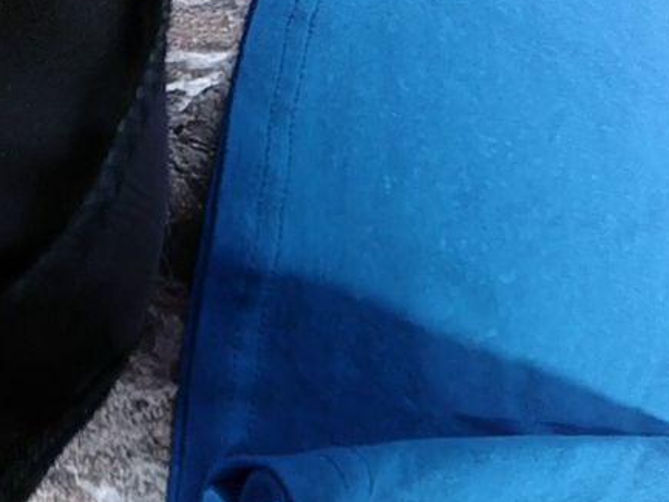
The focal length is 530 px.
1. How far does the camera sit from point <394, 437>? Give it in cm. Just the number.
15.2
2. I want to know how far point <533, 277> is from the camera. Give it in cm. Just the number.
17.0
3. Point <303, 94> — depth? Give it in cm. Just the number.
14.6
4. Tell me how far into the scene point <308, 258> sits, measured from the camera. Give it in cm. Just the number.
14.5
5. the depth at point <553, 6>? Give it in cm. Just the number.
17.7
6. In the actual world, point <553, 6> is how far from point <533, 277>? Give it in cm. Just the number.
10.4
7. camera to point <217, 388> distance pls
Give it in cm. Just the number.
13.6
8. What depth would a depth sensor at the camera report for point <277, 335>? Give it in cm. Just the number.
14.2
